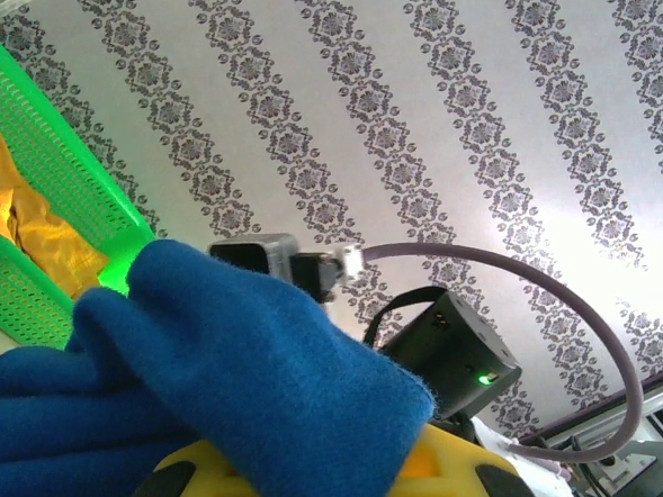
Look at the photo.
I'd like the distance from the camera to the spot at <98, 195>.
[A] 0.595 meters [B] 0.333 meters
[A] 0.595 meters
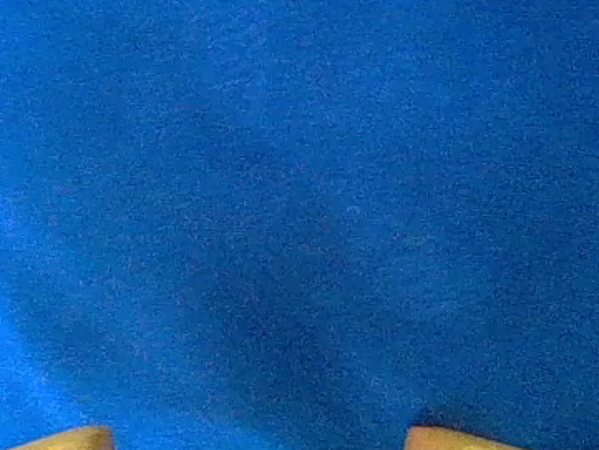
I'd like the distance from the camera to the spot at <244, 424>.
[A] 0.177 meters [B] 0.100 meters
[B] 0.100 meters
